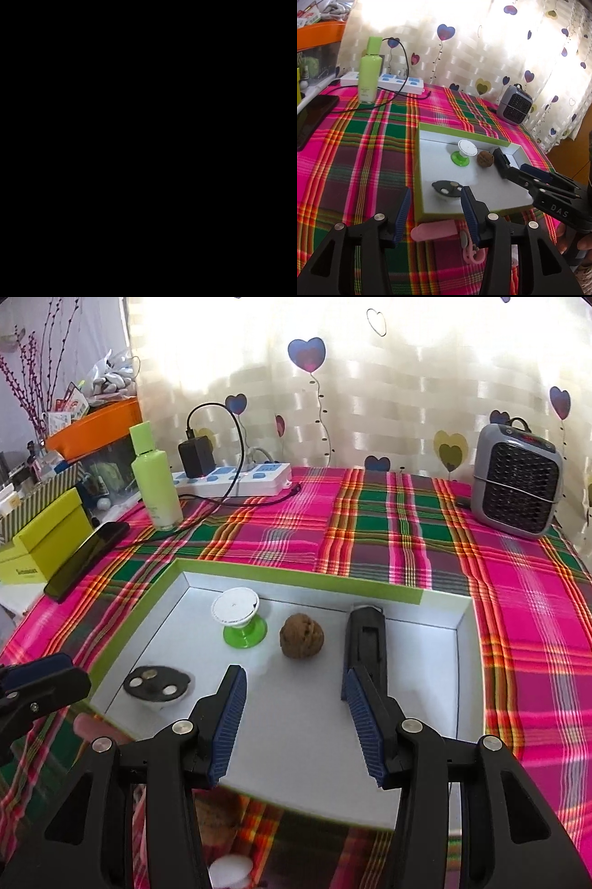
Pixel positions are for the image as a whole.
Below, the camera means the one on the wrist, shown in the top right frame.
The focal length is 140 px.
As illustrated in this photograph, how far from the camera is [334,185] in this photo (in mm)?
130

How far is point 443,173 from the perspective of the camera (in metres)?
0.21

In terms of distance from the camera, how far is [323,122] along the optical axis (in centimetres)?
18.6

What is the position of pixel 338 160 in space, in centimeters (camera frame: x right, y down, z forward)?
(-15.0, 1.7, 15.5)

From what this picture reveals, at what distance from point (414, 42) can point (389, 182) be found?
0.48 meters

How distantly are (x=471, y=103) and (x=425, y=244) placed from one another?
444mm

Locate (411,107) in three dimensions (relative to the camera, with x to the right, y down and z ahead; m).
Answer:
(-0.075, -0.093, 0.306)

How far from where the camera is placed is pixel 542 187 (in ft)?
0.40

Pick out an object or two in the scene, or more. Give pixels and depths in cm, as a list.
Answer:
- pink oblong case [434,230]: 12.1 cm
- plaid-covered counter [345,159]: 16.2 cm

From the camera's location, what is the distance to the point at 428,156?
0.22 m

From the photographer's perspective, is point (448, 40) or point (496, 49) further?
point (496, 49)

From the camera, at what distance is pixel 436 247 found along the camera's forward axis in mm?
127

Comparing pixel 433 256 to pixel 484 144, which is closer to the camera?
pixel 433 256

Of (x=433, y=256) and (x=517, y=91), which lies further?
(x=517, y=91)

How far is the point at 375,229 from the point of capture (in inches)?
2.33

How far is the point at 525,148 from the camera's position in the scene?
1.257 ft

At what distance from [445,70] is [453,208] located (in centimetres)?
47.9

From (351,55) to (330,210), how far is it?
20.09 inches
